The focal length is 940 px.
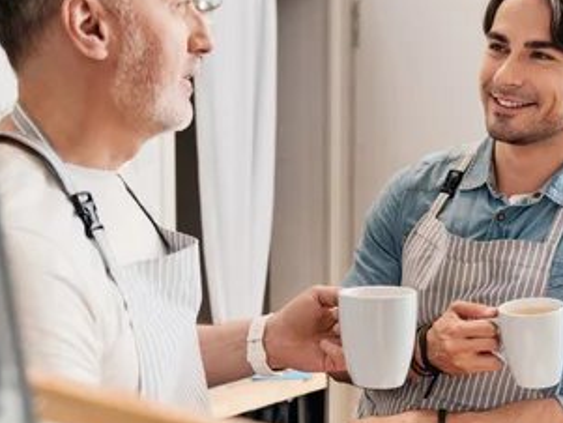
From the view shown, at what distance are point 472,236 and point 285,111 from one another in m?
2.50

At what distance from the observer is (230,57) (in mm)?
3331

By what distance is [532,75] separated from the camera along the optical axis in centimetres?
181

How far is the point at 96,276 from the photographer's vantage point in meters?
0.93

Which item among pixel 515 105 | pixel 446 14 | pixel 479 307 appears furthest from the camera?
pixel 446 14

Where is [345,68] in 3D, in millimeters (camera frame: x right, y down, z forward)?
(272, -617, 4090)

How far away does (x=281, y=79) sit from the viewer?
13.8ft

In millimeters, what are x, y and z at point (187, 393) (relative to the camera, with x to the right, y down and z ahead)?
(-112, 218, 1118)

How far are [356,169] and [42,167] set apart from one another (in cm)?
317

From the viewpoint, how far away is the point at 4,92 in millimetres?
2503

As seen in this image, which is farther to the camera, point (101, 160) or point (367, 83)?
point (367, 83)

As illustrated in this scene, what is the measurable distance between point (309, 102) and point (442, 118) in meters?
0.62

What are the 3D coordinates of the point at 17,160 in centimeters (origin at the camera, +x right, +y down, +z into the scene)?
(-28, -6, 100)

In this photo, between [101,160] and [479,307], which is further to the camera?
[479,307]

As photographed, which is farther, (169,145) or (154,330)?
(169,145)

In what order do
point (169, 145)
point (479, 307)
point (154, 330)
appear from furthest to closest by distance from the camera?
point (169, 145) > point (479, 307) > point (154, 330)

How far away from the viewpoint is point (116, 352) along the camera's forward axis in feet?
3.07

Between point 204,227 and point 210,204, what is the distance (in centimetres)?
8

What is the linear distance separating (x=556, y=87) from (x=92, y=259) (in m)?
1.13

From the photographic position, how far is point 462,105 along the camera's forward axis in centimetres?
376

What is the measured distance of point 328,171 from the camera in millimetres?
4087

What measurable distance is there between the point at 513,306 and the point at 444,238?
0.45m

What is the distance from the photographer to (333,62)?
4.06m
